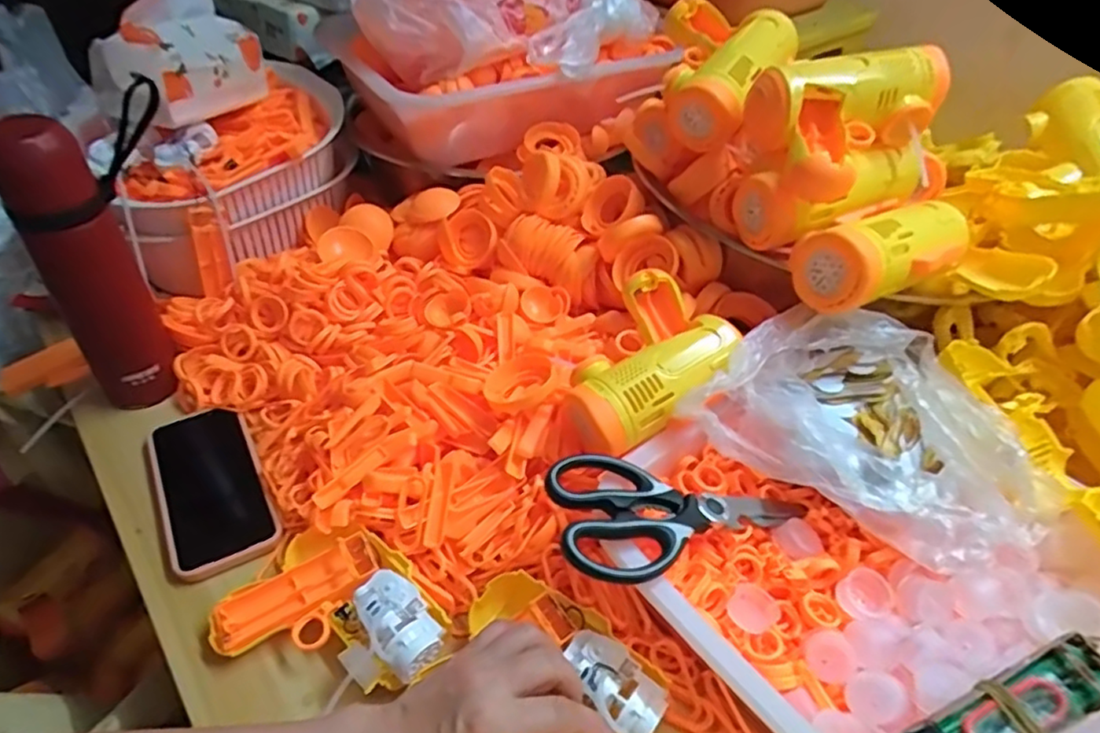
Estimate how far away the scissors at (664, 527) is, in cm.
40.8
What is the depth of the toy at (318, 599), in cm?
42.0
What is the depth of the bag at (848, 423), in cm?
42.3
